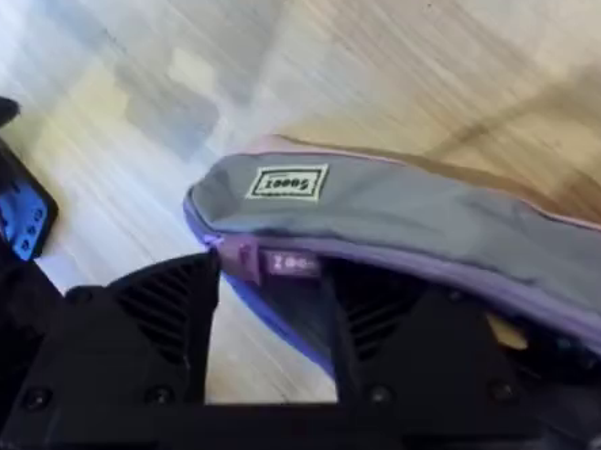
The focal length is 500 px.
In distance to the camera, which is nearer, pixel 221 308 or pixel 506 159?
pixel 506 159

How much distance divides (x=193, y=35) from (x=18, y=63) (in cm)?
18.1

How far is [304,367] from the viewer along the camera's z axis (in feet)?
1.05

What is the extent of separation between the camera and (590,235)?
219 millimetres

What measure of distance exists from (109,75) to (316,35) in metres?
0.16

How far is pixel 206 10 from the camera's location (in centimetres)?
29.4

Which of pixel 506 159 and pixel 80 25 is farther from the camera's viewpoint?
pixel 80 25

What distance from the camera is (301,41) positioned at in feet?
0.89

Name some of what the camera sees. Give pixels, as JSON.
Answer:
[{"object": "bag", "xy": [449, 240]}]

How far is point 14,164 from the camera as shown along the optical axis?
405 millimetres

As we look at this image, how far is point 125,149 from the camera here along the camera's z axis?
0.35m

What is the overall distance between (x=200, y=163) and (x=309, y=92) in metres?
0.09

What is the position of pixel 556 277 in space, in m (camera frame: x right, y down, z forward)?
(0.097, 0.020, 0.197)

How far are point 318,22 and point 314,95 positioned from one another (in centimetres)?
3.8

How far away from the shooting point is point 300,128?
0.28m

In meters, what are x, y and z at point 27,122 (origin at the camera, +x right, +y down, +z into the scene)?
(-0.225, -0.085, 0.394)

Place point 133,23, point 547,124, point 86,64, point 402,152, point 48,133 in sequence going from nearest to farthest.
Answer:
point 547,124
point 402,152
point 133,23
point 86,64
point 48,133

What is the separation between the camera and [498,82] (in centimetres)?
23.4
